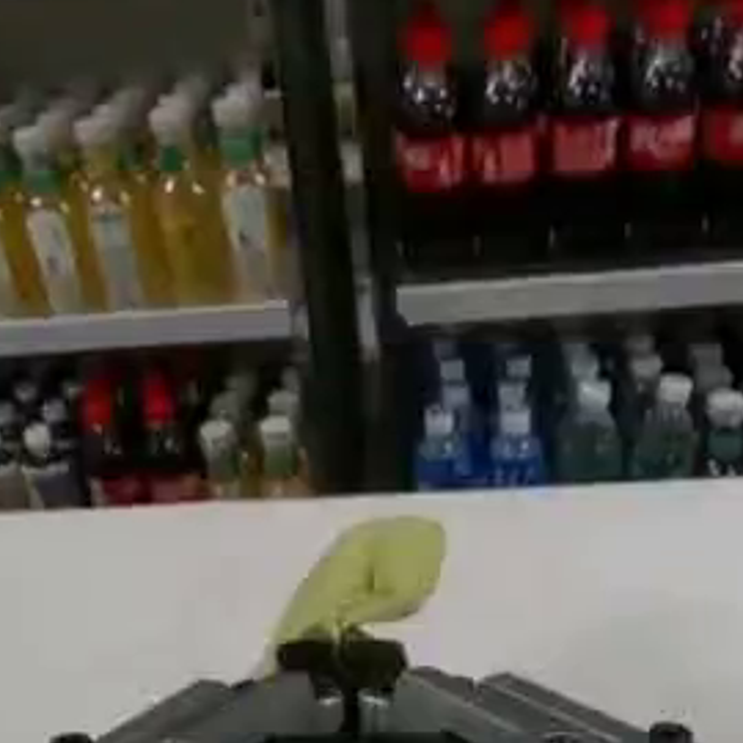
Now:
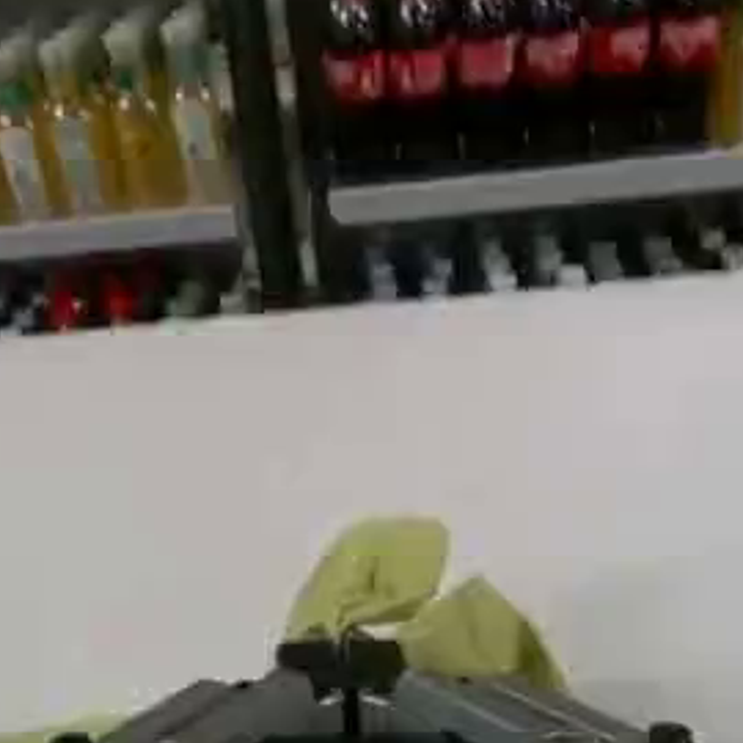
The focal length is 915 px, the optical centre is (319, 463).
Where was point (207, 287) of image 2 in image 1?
[255, 384]
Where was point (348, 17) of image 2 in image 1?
[423, 96]
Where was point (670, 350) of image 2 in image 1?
out of view
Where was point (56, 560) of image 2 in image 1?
out of view
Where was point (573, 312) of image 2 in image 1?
out of view
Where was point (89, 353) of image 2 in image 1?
[105, 543]
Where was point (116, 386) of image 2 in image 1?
[135, 606]
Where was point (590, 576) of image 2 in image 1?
out of view
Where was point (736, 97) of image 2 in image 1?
out of view
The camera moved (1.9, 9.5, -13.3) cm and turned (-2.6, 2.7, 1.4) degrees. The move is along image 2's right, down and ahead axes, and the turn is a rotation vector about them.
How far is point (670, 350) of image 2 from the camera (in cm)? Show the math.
Match in image 1: out of view, so can't triangulate
Depth by eye ≈ 50.6 cm
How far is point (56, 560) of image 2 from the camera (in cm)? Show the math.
Match in image 1: out of view, so can't triangulate
Depth by eye ≈ 40.7 cm
